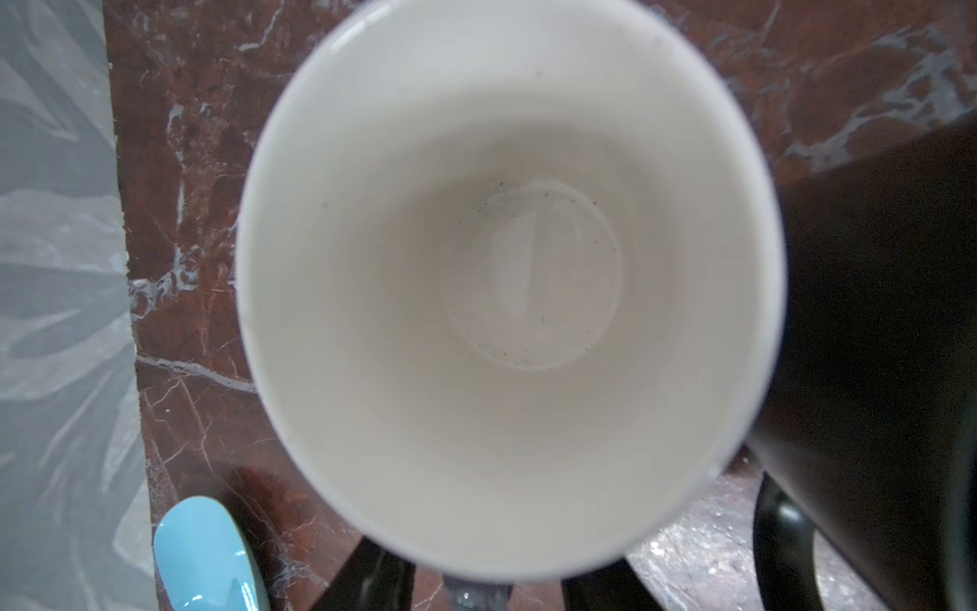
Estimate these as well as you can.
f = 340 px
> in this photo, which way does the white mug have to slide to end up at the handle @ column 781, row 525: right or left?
Right
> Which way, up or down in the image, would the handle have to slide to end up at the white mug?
Up
